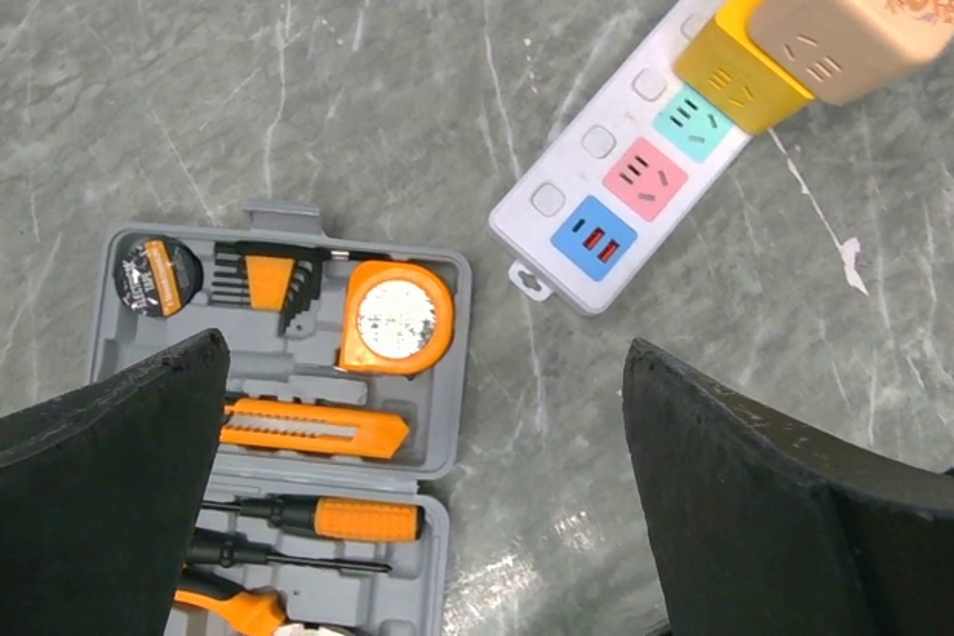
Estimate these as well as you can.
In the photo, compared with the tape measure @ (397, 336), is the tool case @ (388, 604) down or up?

down

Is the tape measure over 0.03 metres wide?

yes

